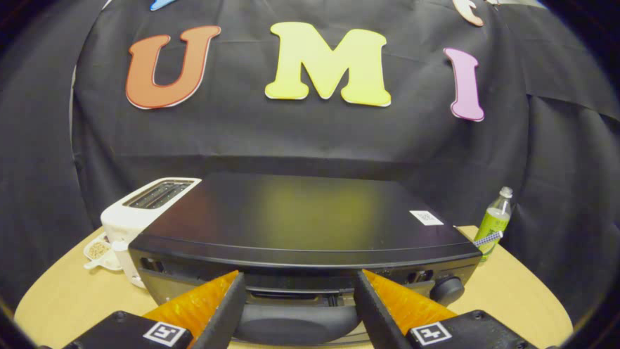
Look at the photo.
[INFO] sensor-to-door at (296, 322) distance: 11 cm.
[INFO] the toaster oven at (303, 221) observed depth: 22 cm.
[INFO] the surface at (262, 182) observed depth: 33 cm.
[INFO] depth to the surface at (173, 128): 56 cm.
